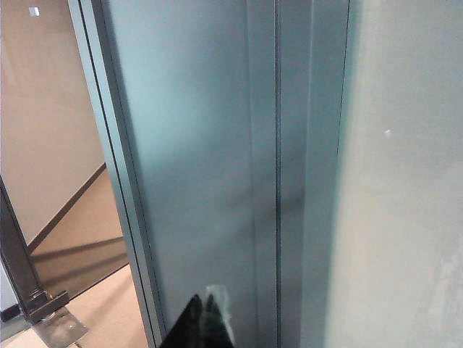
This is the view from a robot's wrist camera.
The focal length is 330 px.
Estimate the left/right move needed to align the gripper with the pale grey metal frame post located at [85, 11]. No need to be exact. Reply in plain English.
I'd say 7 inches left.
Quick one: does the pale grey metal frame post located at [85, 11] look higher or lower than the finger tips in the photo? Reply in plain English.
In the photo, the pale grey metal frame post located at [85, 11] appears higher than the finger tips.
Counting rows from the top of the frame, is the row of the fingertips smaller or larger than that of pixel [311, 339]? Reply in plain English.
The row number is smaller for the fingertips.
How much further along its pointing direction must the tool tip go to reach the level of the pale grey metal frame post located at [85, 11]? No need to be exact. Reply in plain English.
That'd be 14 inches.
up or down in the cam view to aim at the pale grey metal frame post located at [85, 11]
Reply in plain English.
I'd say up.
